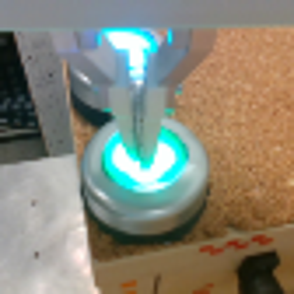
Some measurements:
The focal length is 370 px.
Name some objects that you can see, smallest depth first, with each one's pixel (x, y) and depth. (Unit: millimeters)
1. silver round push light: [127, 197]; 179 mm
2. white cardboard box: [208, 267]; 247 mm
3. black plastic knob: [257, 271]; 254 mm
4. metal plate: [43, 232]; 684 mm
5. metal plate: [43, 68]; 1292 mm
6. black keyboard: [19, 117]; 2024 mm

